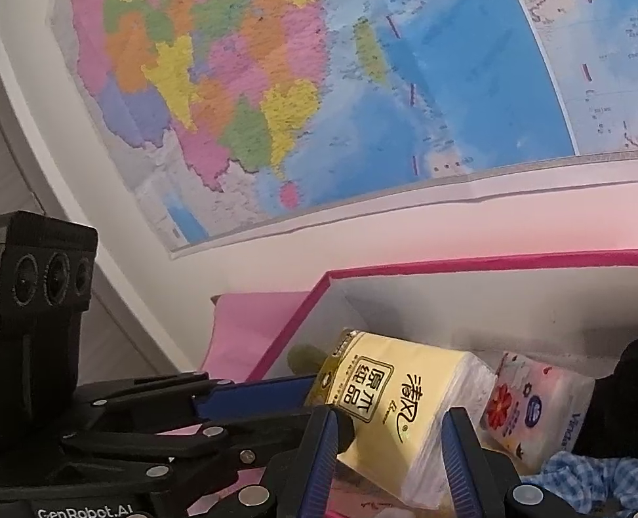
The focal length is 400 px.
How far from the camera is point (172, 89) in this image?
0.420 metres

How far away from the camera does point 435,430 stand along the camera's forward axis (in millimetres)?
119

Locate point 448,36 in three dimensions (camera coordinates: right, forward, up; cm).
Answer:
(6.5, 19.5, 12.7)

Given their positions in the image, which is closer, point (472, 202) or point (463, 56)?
point (463, 56)

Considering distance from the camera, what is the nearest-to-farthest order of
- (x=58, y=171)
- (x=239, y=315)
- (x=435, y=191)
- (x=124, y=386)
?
(x=124, y=386) → (x=435, y=191) → (x=239, y=315) → (x=58, y=171)

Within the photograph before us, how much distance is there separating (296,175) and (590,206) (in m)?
0.246

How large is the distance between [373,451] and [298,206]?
0.291 meters

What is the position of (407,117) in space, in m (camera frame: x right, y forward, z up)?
(0.054, 0.249, 0.093)

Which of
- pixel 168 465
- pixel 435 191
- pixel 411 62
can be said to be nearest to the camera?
pixel 168 465

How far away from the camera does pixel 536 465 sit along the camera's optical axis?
153 millimetres

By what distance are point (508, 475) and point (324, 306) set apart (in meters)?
0.261

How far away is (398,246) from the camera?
1.102ft

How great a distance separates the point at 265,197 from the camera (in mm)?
422

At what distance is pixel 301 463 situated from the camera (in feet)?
0.277

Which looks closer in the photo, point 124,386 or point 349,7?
point 124,386

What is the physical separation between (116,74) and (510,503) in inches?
25.14

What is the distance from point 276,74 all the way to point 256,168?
11.7cm

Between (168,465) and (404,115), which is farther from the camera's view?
(404,115)

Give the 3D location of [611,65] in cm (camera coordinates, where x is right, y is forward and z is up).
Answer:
(13.4, 14.3, 10.1)

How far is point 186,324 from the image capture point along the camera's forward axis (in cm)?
110.3

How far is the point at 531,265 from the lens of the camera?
0.678 ft

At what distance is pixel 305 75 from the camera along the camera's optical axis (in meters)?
0.282

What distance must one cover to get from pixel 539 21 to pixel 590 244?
0.455 ft
